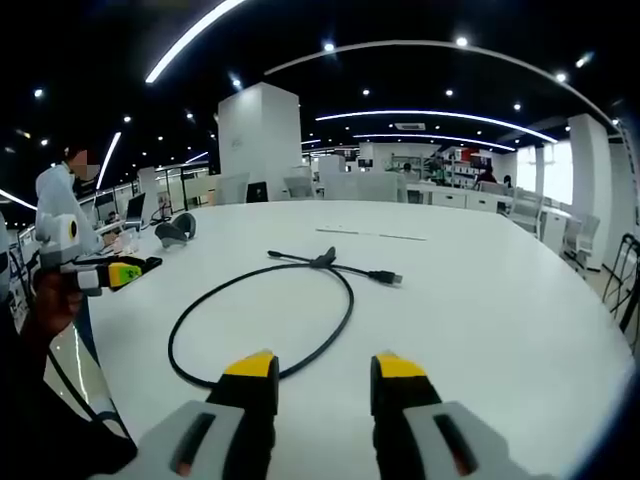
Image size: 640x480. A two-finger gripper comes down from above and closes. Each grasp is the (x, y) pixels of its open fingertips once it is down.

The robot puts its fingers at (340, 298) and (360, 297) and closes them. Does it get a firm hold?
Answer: Yes

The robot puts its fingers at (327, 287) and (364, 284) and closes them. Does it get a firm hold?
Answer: Yes

